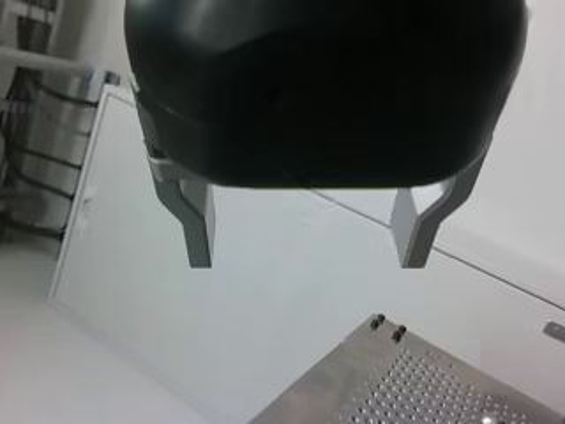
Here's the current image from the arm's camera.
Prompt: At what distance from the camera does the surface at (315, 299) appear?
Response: 4.2ft or so.

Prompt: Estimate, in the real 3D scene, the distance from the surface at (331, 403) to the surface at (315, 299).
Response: The distance is about 2.6ft.

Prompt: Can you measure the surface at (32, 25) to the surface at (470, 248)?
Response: It comes to 4.8ft.

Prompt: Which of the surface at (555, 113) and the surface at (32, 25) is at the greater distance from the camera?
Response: Probably the surface at (32, 25).

